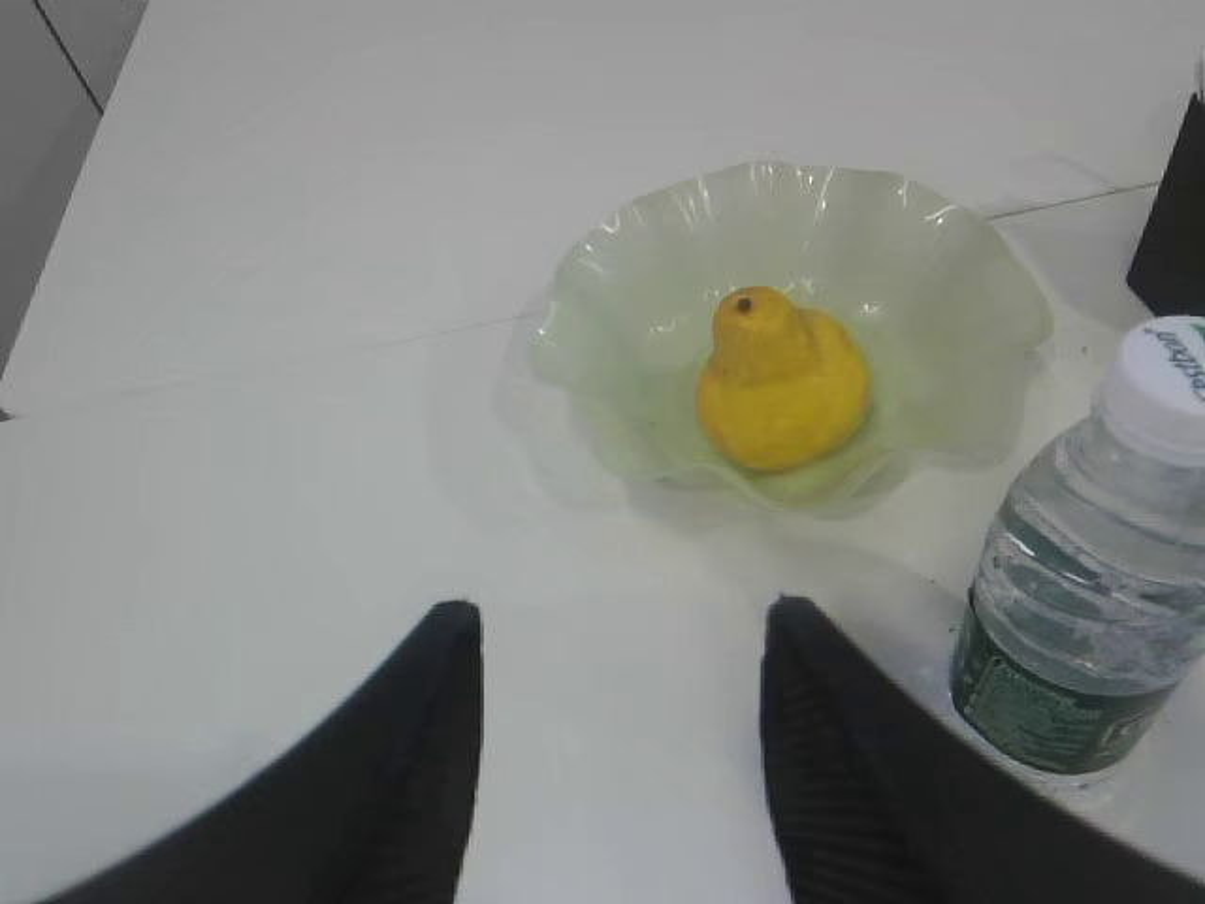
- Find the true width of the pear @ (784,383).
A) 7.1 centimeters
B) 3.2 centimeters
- A) 7.1 centimeters
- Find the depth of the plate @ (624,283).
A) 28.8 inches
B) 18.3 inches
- B) 18.3 inches
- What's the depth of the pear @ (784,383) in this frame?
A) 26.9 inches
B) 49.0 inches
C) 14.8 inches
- C) 14.8 inches
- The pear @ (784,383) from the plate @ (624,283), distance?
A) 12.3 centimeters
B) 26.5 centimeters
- A) 12.3 centimeters
